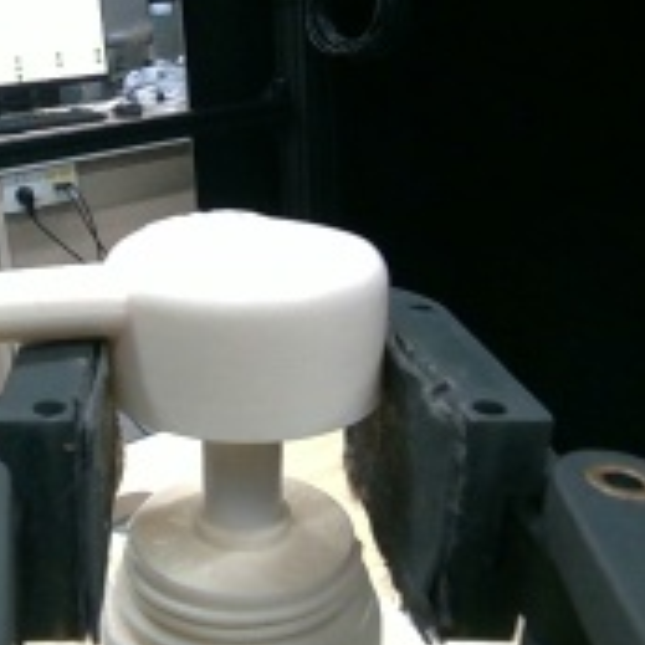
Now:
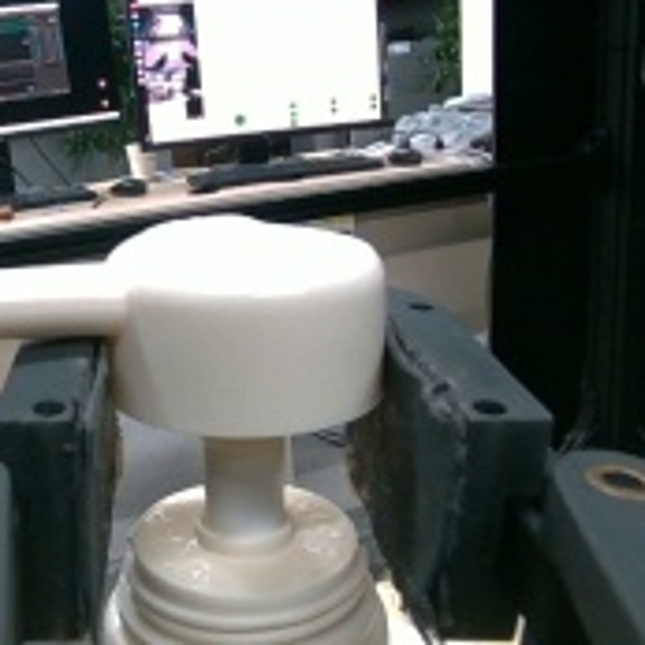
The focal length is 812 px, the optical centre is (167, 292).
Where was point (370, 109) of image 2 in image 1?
[96, 64]
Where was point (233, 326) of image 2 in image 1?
moved
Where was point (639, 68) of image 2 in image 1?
[306, 21]
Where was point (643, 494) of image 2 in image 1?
on the gripper
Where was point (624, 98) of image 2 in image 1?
[296, 49]
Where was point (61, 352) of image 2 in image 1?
on the gripper
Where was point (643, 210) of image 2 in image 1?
[319, 153]
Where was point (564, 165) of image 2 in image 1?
[250, 112]
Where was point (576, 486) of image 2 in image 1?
on the gripper
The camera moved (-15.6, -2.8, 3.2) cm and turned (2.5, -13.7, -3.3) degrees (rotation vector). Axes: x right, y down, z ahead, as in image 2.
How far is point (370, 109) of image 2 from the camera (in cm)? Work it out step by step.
In image 1: (96, 64)
Lens distortion: small
Without the rotation = (96, 64) rotated by (-2.5, 13.7, 3.3) degrees = (303, 102)
Disparity in x = 303 - 370 = -67 px
Pixels from centre = 303 - 167 = 136 px
Depth = (focal length * move right - pixels from centre * move ahead) / disparity = (812 * (-15.6) - 136 * 3.2) / (-67) = (-12667.2 - 435.2) / (-67) = -13102.4 / (-67) = 195.6 cm
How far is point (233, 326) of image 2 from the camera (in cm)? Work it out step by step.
In image 1: it moved, so can't triangulate
Depth: about 8.5 cm
